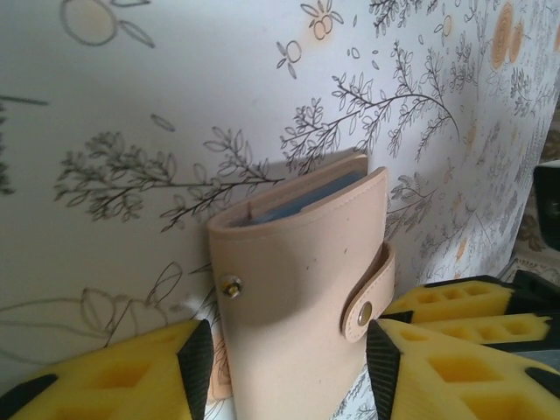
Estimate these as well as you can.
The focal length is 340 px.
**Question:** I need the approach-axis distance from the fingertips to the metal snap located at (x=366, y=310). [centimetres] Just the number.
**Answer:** 3.2

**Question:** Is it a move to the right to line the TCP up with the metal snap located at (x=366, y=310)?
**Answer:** yes

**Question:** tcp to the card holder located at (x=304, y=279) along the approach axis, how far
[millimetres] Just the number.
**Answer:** 10

